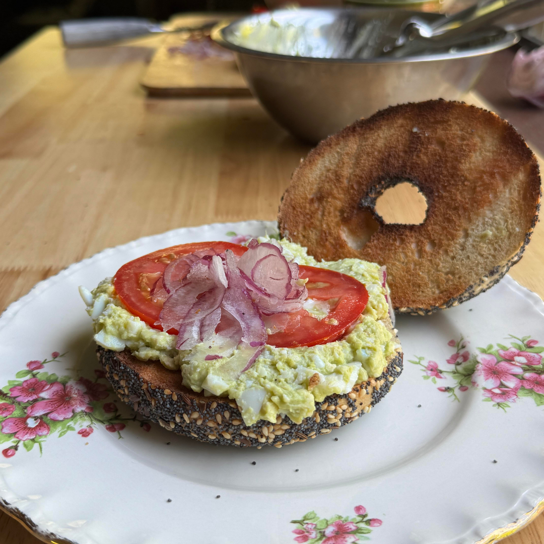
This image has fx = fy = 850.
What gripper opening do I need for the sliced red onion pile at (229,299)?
5.2 cm

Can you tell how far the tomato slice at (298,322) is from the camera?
30.4 cm

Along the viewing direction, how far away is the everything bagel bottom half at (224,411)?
29.2 cm

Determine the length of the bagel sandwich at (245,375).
10.8 cm

